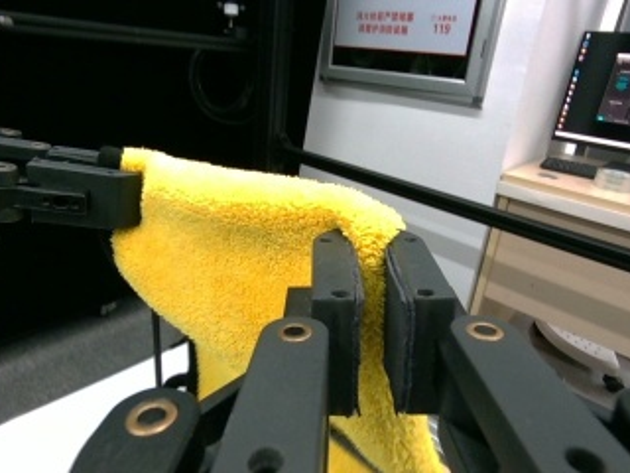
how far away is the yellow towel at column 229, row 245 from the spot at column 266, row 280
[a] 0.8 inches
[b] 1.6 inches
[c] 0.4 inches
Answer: a
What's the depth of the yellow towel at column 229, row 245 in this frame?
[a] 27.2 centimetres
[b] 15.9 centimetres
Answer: b
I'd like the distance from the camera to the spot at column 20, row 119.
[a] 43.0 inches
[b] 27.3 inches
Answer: a
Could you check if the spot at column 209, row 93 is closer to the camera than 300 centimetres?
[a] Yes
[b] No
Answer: a
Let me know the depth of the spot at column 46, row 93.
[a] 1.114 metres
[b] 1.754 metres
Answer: a
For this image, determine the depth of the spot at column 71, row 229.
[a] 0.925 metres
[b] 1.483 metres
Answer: b
